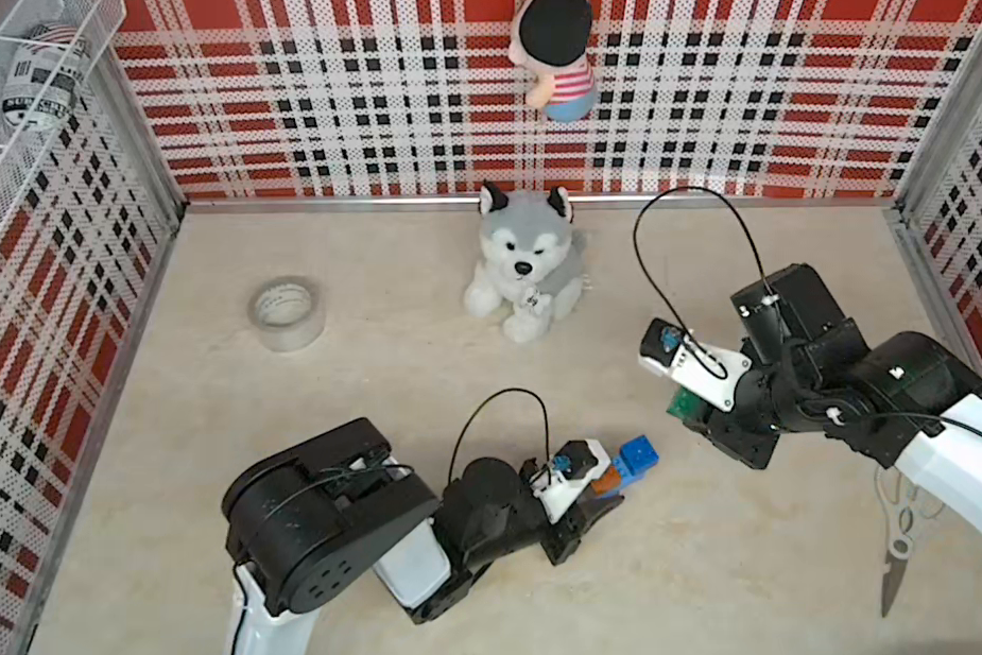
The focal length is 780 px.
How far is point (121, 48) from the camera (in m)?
1.052
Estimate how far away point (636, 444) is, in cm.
85.5
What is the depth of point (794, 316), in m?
0.565
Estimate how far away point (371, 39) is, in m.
1.062
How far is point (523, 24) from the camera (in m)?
0.937
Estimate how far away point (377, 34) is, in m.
1.058
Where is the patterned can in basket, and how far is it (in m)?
(49, 67), 0.791 m
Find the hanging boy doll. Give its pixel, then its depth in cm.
(552, 30), 94.4 cm
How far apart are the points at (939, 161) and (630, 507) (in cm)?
72.3
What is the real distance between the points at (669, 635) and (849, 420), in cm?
42.8
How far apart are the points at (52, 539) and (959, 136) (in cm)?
133.0
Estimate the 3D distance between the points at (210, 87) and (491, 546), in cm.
75.7
